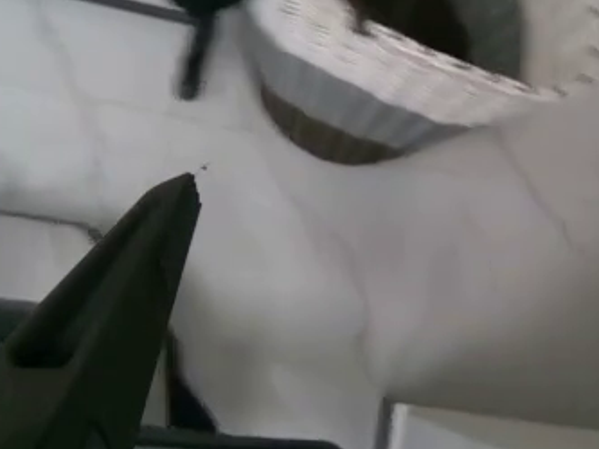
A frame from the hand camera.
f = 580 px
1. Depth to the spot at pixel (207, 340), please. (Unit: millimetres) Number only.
920
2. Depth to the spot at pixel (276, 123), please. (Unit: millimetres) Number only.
967
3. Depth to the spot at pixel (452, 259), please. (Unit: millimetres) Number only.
985
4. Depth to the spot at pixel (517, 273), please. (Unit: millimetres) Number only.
992
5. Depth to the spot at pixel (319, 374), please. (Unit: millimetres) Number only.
926
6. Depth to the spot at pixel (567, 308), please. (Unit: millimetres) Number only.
989
